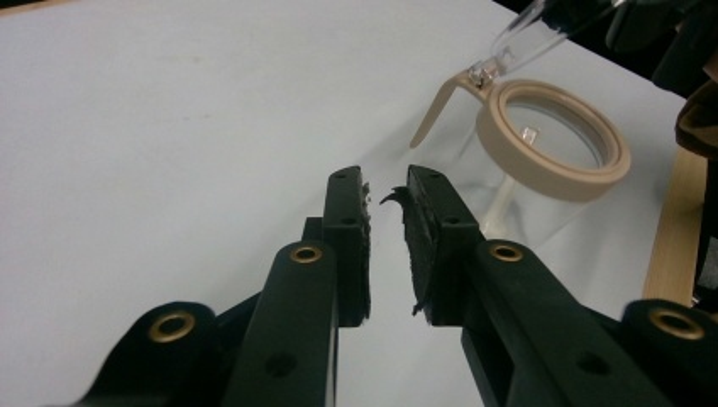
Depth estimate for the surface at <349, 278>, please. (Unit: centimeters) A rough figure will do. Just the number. 8
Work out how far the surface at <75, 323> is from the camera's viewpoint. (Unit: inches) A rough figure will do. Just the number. 7
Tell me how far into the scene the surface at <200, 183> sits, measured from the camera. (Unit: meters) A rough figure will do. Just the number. 0.23
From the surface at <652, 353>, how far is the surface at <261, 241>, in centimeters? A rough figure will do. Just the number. 19
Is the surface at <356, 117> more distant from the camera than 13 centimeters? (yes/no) Yes.
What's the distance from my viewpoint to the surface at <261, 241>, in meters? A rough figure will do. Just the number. 0.22
